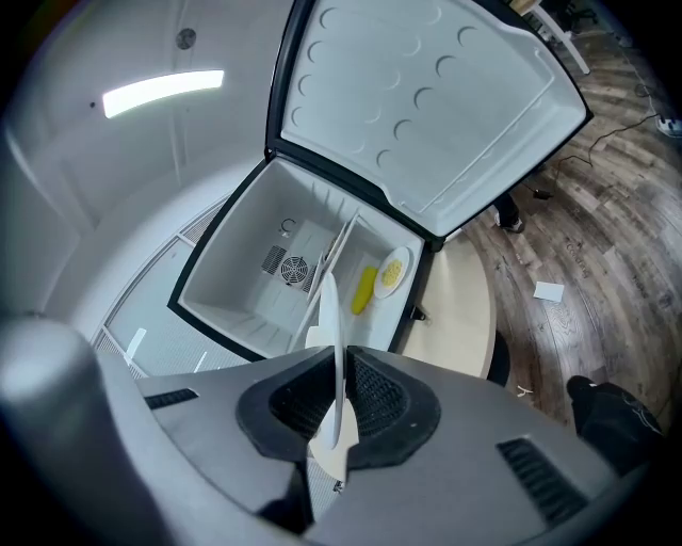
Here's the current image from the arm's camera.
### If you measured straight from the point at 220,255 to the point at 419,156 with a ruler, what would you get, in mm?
Roughly 432 mm.

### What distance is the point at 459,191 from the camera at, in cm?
Around 22.7 cm.

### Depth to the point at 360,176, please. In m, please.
0.289 m or so.

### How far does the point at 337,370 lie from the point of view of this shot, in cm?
9.5 cm.

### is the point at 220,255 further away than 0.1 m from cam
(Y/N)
Y

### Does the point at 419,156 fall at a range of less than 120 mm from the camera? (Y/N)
N

